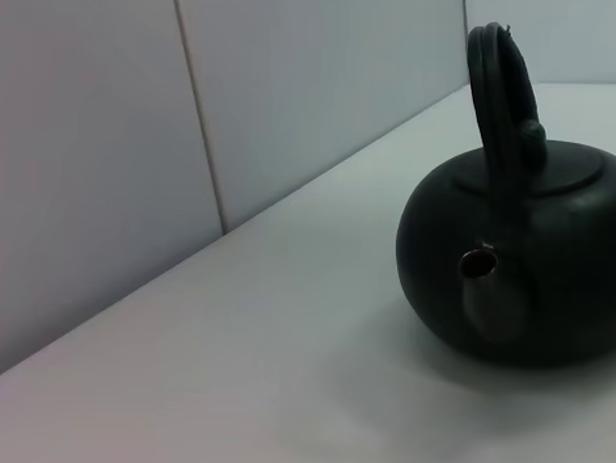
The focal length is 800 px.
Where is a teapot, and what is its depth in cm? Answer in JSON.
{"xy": [544, 252], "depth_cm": 33.9}
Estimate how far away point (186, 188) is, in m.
0.536
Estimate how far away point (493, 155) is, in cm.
35.5
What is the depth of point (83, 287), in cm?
47.7
